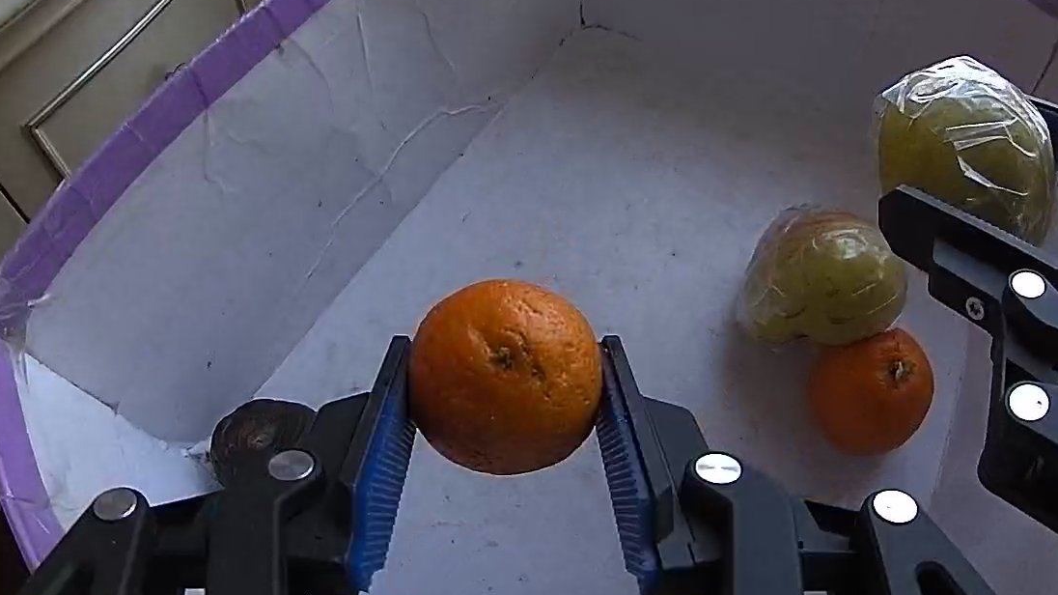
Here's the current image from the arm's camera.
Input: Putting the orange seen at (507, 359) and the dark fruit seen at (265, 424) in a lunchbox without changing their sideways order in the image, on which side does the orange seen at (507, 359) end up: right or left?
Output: right
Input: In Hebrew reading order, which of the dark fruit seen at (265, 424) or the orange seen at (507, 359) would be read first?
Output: the orange
